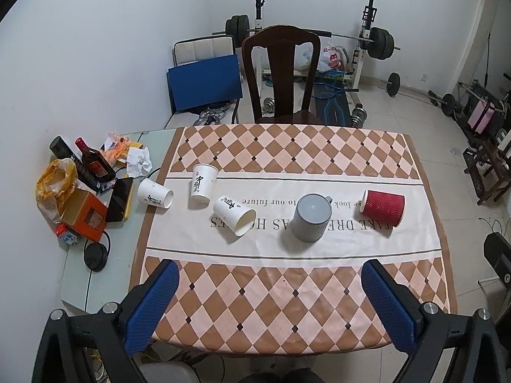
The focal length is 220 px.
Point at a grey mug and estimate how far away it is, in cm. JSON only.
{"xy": [311, 217], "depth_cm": 45.0}
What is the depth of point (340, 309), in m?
0.435
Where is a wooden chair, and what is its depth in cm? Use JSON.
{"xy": [281, 75], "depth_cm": 105.9}
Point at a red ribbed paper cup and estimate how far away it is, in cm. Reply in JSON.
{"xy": [383, 208], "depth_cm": 49.8}
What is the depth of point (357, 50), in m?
1.705
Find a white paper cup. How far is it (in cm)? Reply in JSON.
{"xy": [235, 216], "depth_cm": 49.0}
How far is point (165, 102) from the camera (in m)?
1.173
